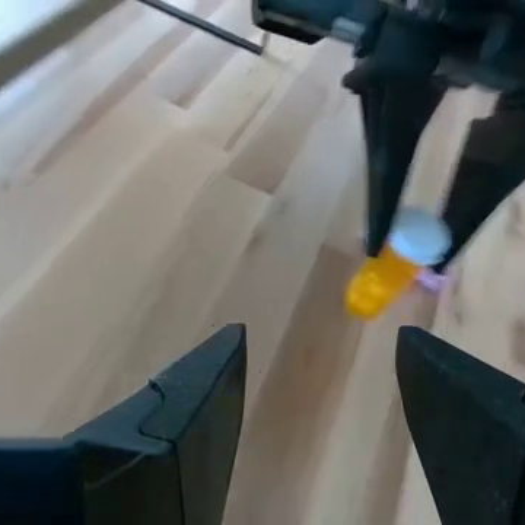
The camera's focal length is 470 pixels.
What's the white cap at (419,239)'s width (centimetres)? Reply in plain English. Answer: Looks like 3 cm.
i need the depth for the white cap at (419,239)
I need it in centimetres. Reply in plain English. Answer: It's roughly 21 cm from the lens.
